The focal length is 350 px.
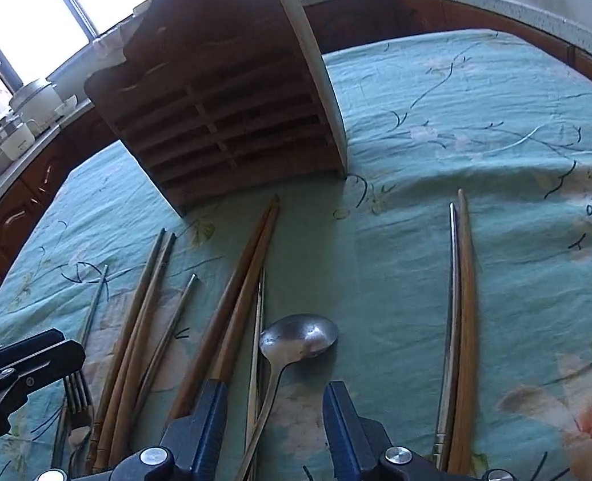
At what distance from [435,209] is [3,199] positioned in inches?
49.30

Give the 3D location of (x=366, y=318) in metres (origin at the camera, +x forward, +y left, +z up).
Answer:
(0.143, -0.030, -0.032)

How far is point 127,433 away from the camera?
0.133 m

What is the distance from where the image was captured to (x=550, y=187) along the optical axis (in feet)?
0.508

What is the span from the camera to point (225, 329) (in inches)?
6.53

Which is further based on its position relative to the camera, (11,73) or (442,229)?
(11,73)

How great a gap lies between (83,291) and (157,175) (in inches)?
4.32

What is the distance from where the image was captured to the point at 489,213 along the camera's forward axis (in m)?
0.159

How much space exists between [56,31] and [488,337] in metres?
2.261

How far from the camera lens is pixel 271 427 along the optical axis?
0.121 m

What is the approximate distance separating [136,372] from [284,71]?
0.177 meters

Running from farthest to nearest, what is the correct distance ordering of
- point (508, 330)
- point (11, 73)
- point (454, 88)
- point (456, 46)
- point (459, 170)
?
point (11, 73) > point (456, 46) > point (454, 88) > point (459, 170) > point (508, 330)

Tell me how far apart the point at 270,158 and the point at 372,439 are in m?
0.177

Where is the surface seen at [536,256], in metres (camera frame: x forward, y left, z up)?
(0.132, -0.109, -0.003)

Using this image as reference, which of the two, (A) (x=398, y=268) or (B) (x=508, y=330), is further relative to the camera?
(A) (x=398, y=268)

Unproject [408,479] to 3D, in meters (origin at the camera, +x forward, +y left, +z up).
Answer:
(0.063, -0.027, -0.053)

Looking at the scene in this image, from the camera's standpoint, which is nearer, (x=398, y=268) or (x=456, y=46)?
(x=398, y=268)

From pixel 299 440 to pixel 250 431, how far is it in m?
0.021

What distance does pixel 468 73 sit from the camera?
11.15 inches

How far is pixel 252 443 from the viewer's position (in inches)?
4.57

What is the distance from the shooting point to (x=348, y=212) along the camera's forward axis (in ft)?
0.639

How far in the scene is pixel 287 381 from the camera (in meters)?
0.134

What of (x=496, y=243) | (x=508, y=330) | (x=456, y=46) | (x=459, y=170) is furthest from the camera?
(x=456, y=46)
